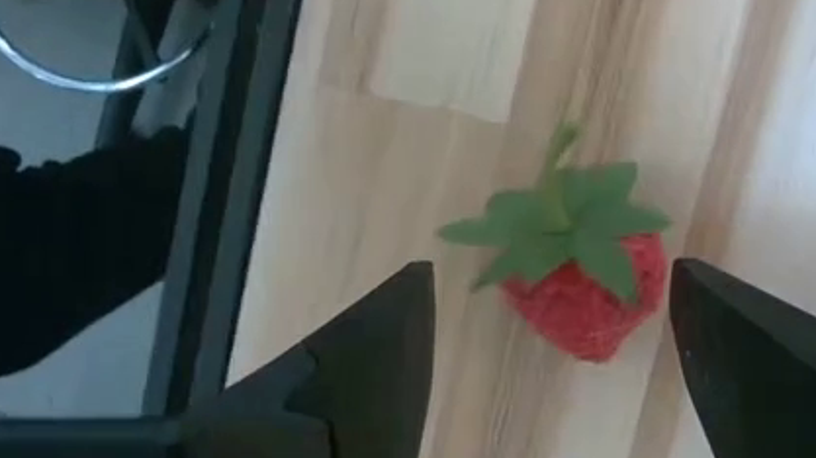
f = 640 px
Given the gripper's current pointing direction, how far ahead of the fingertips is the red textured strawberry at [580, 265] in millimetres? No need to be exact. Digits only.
5
